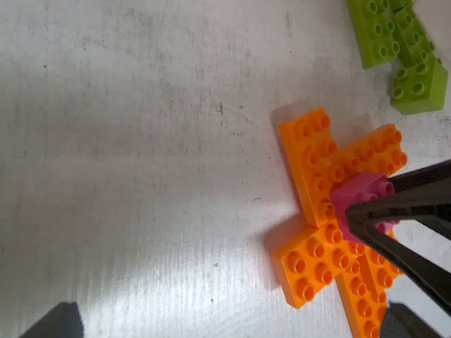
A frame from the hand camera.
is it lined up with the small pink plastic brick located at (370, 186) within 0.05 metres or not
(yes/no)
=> No.
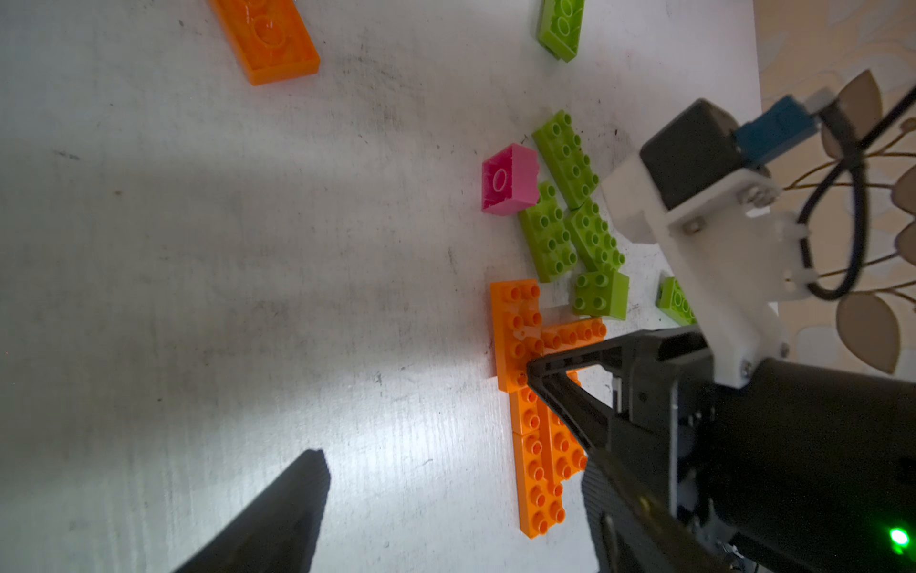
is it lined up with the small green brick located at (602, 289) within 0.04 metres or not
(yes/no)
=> No.
